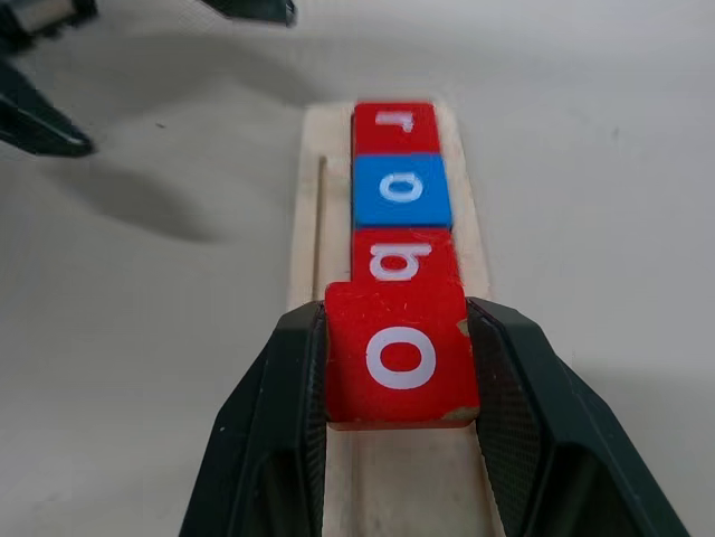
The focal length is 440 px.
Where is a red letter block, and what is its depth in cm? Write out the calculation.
Pixel: (393, 254)
Endpoints: (352, 258), (455, 258)
Apparent span = 455 - 352 = 103 px
Real span: about 3.1 cm
Distance = focal length * real span / apparent span = 440 * 3.1 / 103 = 13.2 cm
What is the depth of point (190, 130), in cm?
17.8
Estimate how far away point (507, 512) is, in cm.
7.3
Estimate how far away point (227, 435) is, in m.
0.06
